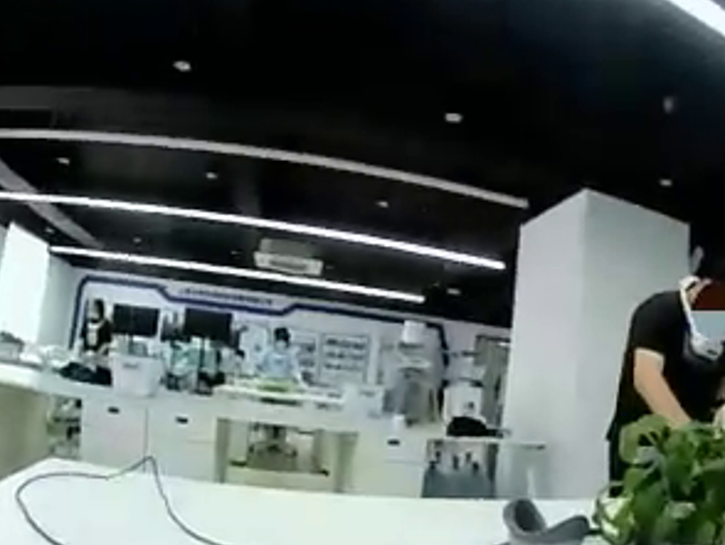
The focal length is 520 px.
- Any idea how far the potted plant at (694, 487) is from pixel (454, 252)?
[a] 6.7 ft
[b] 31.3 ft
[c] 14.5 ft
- [c]
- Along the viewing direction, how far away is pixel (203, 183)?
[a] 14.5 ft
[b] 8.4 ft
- [a]
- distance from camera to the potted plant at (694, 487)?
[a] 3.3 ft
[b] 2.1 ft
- [b]
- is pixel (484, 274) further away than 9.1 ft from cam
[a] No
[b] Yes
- [b]
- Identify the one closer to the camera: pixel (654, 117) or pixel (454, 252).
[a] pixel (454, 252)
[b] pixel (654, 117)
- [b]
